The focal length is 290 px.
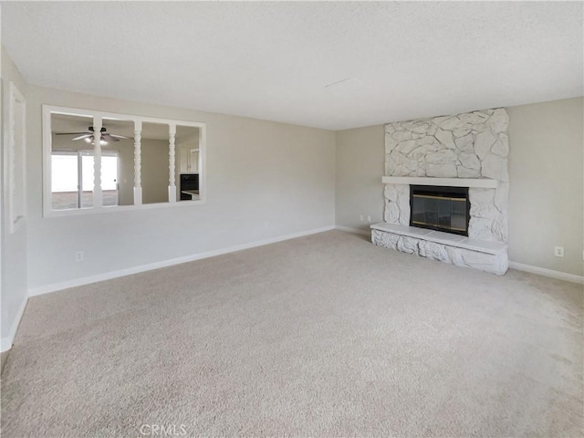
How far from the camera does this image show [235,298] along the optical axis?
317cm

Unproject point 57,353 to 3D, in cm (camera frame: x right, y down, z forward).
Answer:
(-176, 101, 219)

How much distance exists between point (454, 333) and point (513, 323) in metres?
0.65

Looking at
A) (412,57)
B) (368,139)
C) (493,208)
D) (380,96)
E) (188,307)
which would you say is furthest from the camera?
(368,139)

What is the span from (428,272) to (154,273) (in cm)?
376

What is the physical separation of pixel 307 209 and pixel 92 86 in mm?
4245

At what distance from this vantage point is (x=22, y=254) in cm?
294

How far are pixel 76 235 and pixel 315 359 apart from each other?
3.24 metres

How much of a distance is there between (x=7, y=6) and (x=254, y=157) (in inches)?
146

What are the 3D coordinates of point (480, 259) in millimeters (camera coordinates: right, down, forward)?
(2618, 564, 4047)

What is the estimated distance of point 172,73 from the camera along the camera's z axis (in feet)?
9.28

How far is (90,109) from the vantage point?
3.56 meters

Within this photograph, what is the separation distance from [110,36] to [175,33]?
50 centimetres

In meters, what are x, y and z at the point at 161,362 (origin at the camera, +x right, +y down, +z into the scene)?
(-0.94, 1.04, 2.10)

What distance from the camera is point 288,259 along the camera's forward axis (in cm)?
460

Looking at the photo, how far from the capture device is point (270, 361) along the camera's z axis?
2109mm

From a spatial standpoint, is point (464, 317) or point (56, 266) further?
point (56, 266)

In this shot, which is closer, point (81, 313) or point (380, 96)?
point (81, 313)

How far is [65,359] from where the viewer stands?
6.96 feet

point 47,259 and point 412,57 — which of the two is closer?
point 412,57

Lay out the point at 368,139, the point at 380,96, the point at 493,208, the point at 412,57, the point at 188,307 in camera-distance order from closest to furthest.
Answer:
1. the point at 412,57
2. the point at 188,307
3. the point at 380,96
4. the point at 493,208
5. the point at 368,139

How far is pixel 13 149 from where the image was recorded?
2.60m

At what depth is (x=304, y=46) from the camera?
7.36 feet
